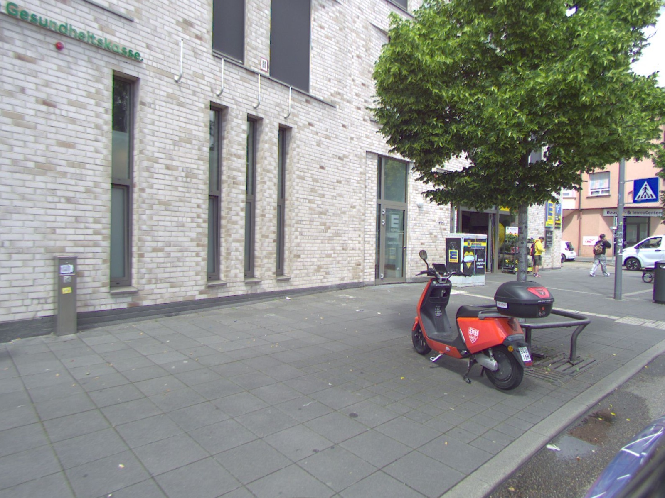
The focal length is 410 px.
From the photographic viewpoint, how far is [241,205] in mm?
8000

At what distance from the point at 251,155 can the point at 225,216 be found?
1.58m

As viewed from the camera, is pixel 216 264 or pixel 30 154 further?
pixel 216 264

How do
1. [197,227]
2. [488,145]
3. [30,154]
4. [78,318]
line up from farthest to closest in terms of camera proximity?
1. [197,227]
2. [78,318]
3. [30,154]
4. [488,145]

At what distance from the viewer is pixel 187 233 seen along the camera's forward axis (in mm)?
7068

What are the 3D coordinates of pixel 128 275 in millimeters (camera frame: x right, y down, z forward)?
(-3285, 409, 6447)

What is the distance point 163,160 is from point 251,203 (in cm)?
219

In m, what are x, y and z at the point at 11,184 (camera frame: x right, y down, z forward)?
(-4.13, -0.80, 5.02)

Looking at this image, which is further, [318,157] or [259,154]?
[318,157]

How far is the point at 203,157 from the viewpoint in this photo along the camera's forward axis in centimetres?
724

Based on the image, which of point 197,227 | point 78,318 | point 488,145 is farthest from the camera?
point 197,227

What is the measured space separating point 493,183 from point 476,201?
479mm

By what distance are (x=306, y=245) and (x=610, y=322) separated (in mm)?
6053

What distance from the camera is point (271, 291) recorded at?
8.73m

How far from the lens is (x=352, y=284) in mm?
10963

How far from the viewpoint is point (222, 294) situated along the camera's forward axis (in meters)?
7.71

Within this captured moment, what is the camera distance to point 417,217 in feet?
43.0

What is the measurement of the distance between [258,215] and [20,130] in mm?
4339

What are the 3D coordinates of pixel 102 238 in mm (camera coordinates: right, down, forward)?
(-3424, -146, 5930)

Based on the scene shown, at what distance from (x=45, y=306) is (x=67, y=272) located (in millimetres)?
518

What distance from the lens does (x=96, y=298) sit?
588 centimetres

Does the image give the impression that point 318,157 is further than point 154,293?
Yes

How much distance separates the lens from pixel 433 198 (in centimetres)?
598
